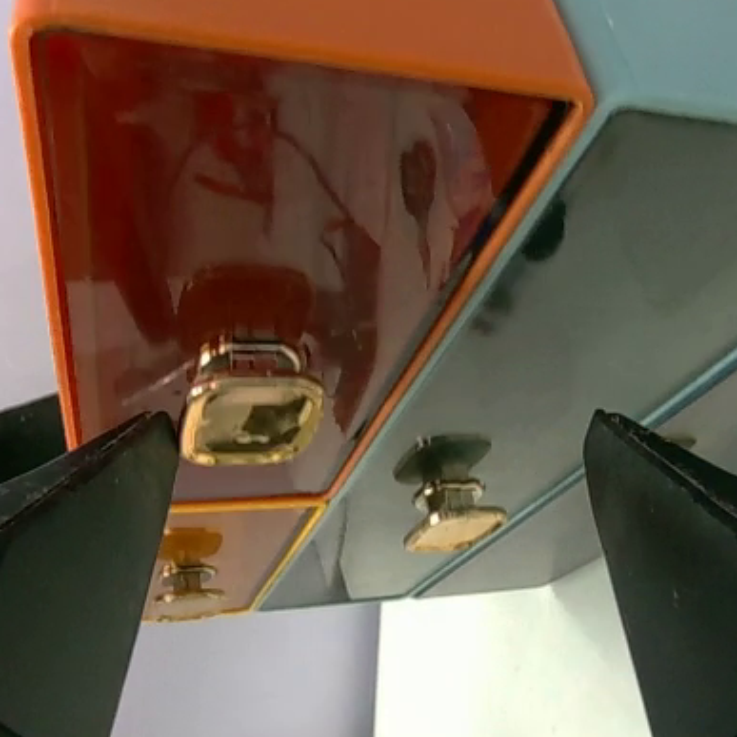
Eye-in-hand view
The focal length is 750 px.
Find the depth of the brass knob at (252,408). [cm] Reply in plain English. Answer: The brass knob at (252,408) appears at a camera distance of 14.6 centimetres.
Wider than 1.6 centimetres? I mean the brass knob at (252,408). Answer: yes
